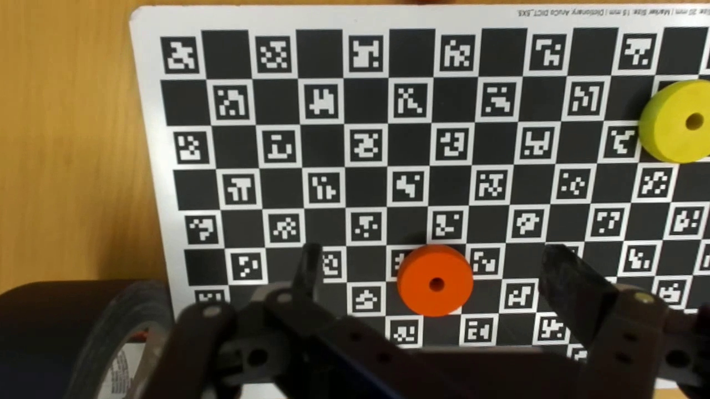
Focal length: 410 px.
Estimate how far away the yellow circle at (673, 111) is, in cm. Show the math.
True size ~ 3.4 cm
Endpoints: (673, 83), (673, 162)
Size in the image = 162 - 83 = 79 px
Depth = focal length * true size / size in the image = 410 * 3.4 / 79 = 17.6 cm
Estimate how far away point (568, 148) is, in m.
0.19
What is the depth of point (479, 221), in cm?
19.8
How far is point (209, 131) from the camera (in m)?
0.18
